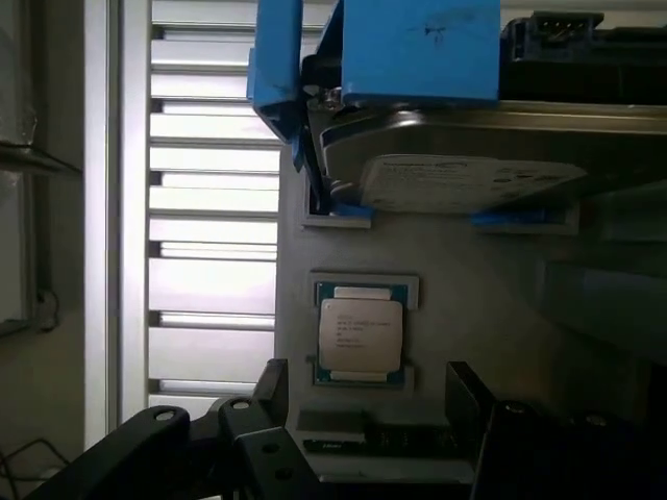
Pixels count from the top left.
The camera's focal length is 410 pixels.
[request] How far is the point at (169, 34) from me, looking through this camera? Roughly is fine.
[reply] 9 in
[request] Guess how far the point at (207, 41) is from the lens. Roughly is fine.
[reply] 9 in
[request] For this image, determine the depth of the point at (299, 253). Roughly is fine.
[reply] 9 in
[request] Find the depth of the point at (658, 322). Roughly is fine.
[reply] 5 in
[request] More than 65 in between the camera and the point at (52, 263)?
[reply] No
